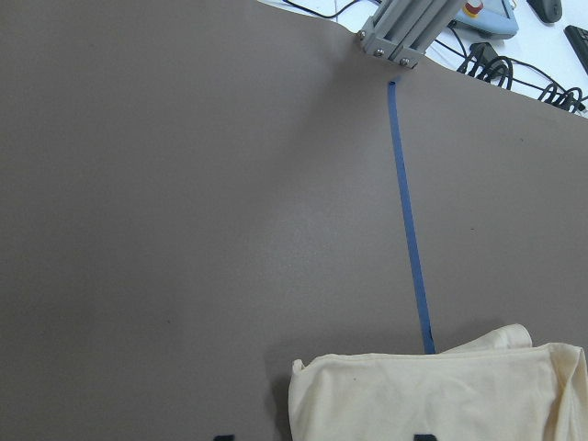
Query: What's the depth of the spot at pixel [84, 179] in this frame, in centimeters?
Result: I'd estimate 28.6 centimeters.
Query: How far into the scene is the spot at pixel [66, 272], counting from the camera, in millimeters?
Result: I'd estimate 258 millimeters.
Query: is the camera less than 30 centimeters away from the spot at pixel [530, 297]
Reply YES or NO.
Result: NO
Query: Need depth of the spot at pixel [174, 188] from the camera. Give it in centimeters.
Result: The camera is 30.9 centimeters from the spot at pixel [174, 188].
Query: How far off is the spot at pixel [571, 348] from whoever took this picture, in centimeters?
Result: Roughly 36.5 centimeters.
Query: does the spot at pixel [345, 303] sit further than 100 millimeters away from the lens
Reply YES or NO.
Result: YES
